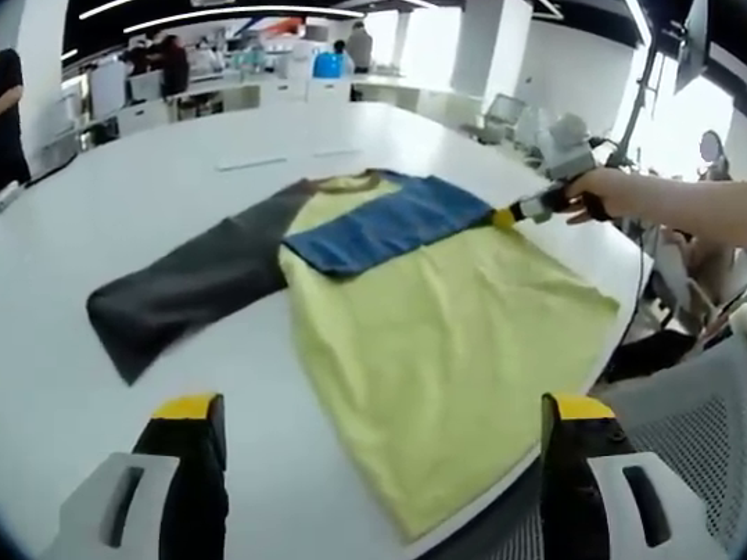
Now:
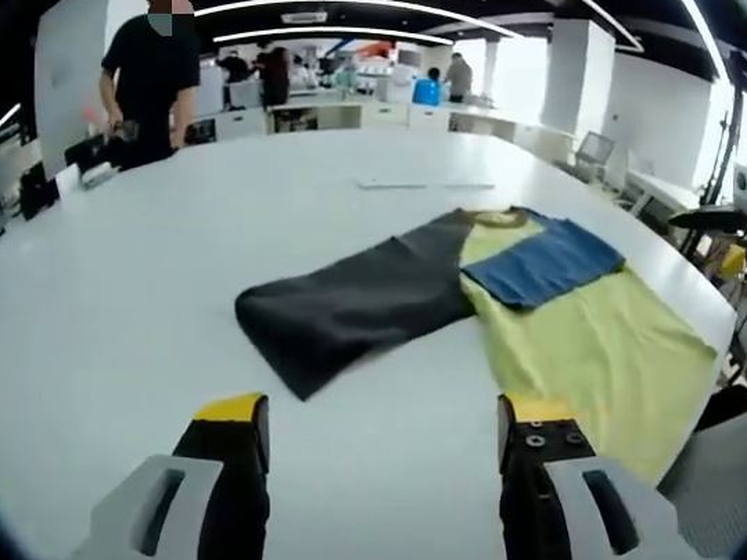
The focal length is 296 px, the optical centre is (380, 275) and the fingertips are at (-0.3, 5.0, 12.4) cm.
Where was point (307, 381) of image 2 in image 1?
[135, 368]
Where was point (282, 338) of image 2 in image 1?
[116, 331]
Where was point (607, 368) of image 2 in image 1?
[446, 330]
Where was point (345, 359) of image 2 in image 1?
[163, 342]
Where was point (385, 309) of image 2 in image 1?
[202, 291]
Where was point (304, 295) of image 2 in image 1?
[136, 288]
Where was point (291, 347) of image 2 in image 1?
[123, 338]
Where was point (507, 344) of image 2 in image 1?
[310, 315]
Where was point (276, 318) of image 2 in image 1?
[110, 312]
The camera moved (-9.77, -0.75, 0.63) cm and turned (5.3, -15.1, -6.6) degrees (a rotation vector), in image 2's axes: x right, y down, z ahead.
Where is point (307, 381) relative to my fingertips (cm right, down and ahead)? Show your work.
In image 1: (135, 368)
Lens distortion: too large to triangulate
Depth by eye ≈ 18.8 cm
Right of the camera ≈ -5.0 cm
Down from the camera ≈ 7.2 cm
From the fingertips = (right, down, depth) - fingertips = (-5.0, 7.2, 18.8) - (-0.3, 5.0, 12.4) = (-4.7, 2.2, 6.4) cm
Between the fingers? no
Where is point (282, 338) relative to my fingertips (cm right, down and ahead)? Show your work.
In image 1: (116, 331)
Lens distortion: too large to triangulate
Depth by eye ≈ 20.4 cm
Right of the camera ≈ -7.2 cm
Down from the camera ≈ 4.6 cm
From the fingertips = (right, down, depth) - fingertips = (-7.2, 4.6, 20.4) - (-0.3, 5.0, 12.4) = (-6.9, -0.4, 8.0) cm
Between the fingers? no
